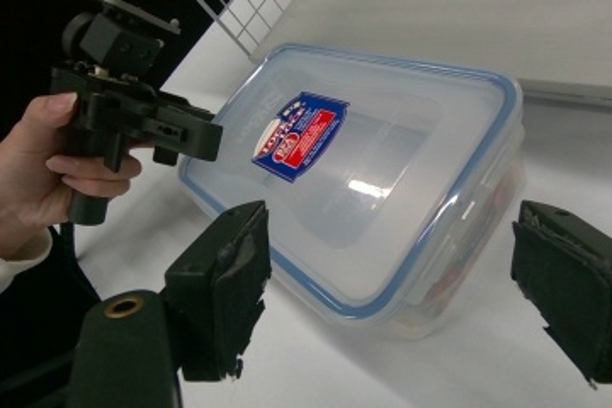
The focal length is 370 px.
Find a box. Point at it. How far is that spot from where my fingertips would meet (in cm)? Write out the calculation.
Where the fingertips would meet: at (388, 232), depth ≈ 11.2 cm
Box: at (371, 140), depth ≈ 17.2 cm
Forward = object depth - fingertip depth = 17.2 - 11.2 = 6.0 cm
Right of the fingertips ≈ -0.3 cm
Down from the fingertips ≈ -3.8 cm
Distance = √(forward² + right² + down²) = √(6.0² + (-0.3)² + (-3.8)²) = 7.1 cm
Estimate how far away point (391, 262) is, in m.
0.142
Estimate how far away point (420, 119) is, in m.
0.165
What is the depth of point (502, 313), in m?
0.177
